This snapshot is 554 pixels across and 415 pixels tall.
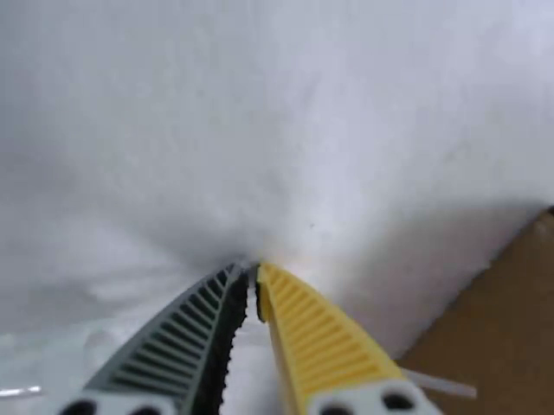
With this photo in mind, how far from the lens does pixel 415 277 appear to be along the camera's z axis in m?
0.113

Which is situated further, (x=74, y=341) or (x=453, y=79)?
(x=74, y=341)

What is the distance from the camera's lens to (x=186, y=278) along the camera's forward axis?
11.6cm

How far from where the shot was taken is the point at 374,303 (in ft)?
0.387

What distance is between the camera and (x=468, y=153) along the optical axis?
0.096 meters

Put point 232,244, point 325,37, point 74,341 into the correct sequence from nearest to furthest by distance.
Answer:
1. point 325,37
2. point 232,244
3. point 74,341

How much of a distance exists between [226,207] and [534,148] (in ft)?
0.257

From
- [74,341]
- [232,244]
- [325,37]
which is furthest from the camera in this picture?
[74,341]

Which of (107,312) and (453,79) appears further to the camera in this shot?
(107,312)

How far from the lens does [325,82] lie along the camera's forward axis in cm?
8.9

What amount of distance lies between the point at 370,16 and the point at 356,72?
0.011 meters

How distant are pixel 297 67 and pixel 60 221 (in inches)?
2.96

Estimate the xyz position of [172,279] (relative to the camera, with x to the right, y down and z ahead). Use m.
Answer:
(-0.031, 0.021, 0.116)

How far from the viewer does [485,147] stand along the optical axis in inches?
3.77

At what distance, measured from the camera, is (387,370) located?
0.084 m

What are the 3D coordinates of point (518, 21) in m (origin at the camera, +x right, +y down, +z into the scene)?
(0.052, -0.040, 0.084)

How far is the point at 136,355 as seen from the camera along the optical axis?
89 mm

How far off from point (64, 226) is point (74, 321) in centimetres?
3.7

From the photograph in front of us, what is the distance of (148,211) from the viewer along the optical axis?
105 millimetres

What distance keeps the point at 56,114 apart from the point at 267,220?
0.057 m

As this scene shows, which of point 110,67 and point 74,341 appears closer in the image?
point 110,67

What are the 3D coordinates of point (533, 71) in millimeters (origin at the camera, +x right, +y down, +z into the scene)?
(57, -31, 88)

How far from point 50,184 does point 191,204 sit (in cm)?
3.6
